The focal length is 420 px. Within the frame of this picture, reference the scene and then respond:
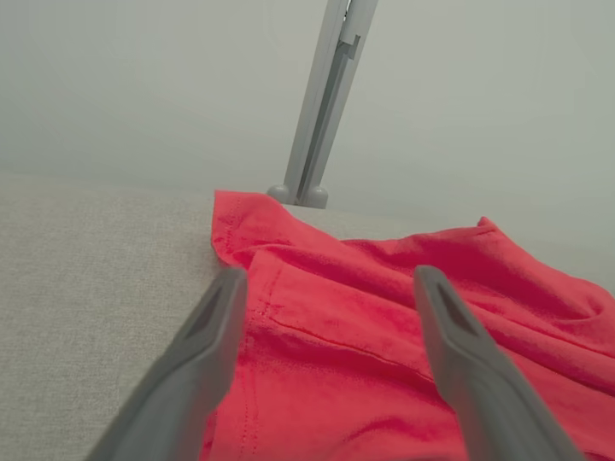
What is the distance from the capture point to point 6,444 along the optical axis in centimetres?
17.9

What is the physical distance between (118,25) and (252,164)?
0.878ft

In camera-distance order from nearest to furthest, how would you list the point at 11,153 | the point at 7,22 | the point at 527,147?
the point at 7,22 < the point at 11,153 < the point at 527,147

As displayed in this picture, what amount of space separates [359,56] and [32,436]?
2.016 ft

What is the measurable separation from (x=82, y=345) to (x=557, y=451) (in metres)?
0.228

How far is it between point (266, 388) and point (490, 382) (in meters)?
0.147

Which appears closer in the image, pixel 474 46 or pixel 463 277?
pixel 463 277

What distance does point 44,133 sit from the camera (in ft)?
1.987

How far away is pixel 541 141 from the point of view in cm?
79.9

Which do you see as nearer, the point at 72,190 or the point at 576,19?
the point at 72,190

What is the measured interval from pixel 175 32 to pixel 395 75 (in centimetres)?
33.8

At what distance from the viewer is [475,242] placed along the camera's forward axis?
0.314 meters

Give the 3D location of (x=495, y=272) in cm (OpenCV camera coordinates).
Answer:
(14.1, 3.2, 31.2)

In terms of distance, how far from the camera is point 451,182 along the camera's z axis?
2.682ft

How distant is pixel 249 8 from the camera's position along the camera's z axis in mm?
570

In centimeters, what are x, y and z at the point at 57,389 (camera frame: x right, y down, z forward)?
(-11.5, 7.4, 20.2)

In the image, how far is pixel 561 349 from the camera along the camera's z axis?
262 millimetres

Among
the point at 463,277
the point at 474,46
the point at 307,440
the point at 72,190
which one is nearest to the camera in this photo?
the point at 307,440

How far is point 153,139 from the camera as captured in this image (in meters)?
0.644

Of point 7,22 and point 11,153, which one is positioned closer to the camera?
point 7,22

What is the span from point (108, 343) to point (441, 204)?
728 millimetres

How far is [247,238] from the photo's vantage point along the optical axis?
0.293m

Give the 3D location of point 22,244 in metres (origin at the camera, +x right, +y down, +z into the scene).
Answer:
(-0.183, 0.009, 0.281)
